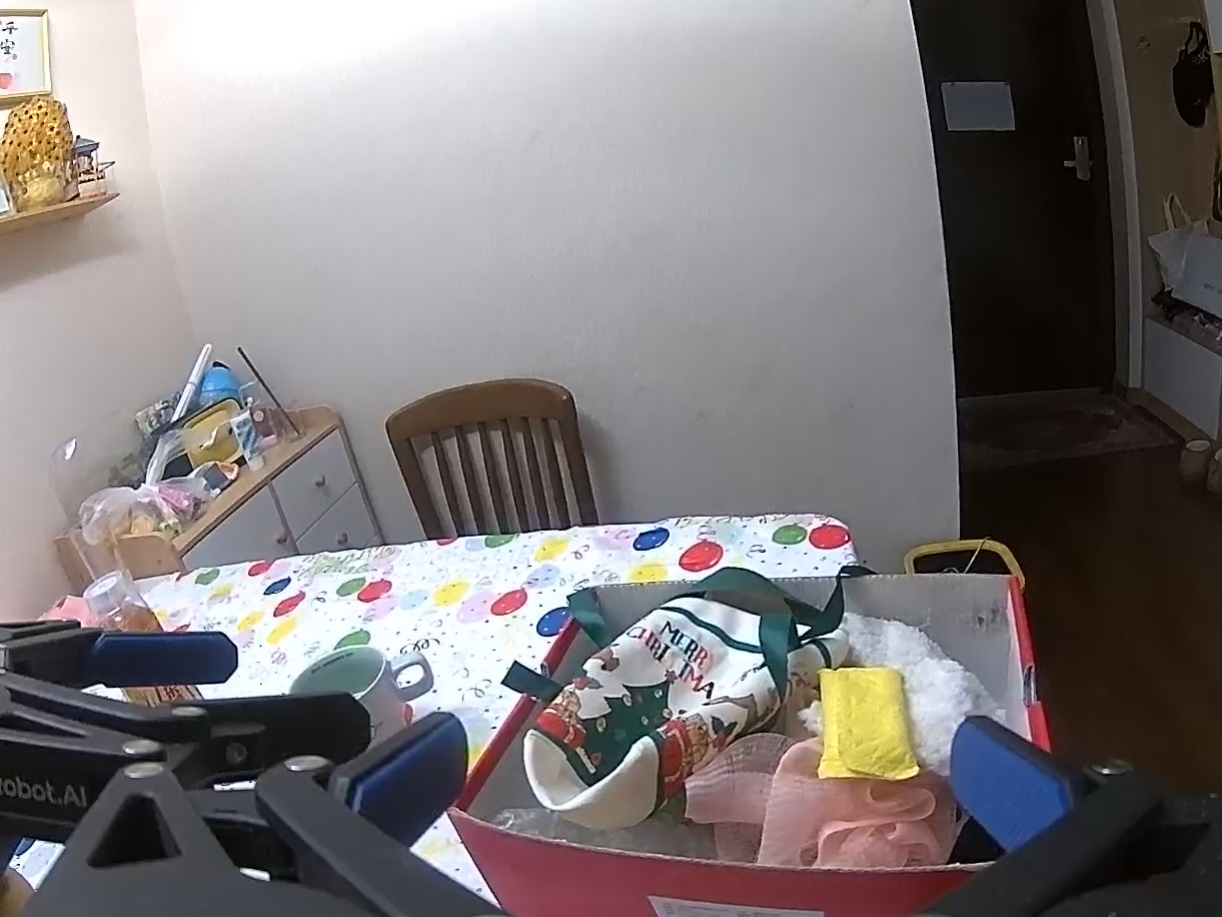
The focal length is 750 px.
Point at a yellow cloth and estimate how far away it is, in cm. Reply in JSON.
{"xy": [865, 703], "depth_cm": 32.7}
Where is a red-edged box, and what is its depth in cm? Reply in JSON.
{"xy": [553, 883], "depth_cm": 31.3}
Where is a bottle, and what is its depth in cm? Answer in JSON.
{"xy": [114, 599], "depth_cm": 45.9}
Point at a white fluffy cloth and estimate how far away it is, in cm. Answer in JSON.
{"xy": [942, 694], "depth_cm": 32.6}
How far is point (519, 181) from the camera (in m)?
1.207
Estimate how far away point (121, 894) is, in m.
0.052
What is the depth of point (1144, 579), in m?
1.686
